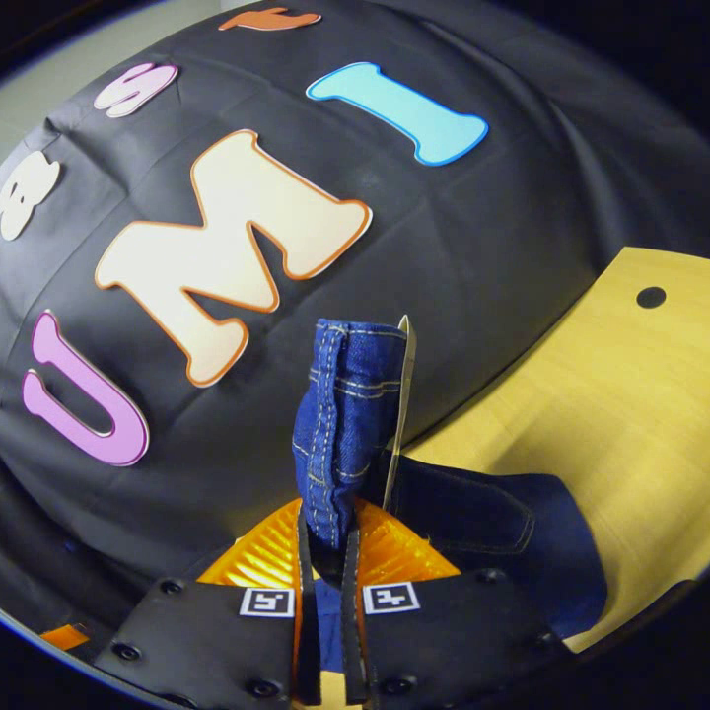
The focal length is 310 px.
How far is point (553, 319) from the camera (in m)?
0.46
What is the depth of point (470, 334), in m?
0.45
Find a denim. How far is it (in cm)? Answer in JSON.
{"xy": [347, 412], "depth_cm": 9.8}
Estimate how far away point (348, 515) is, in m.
0.10
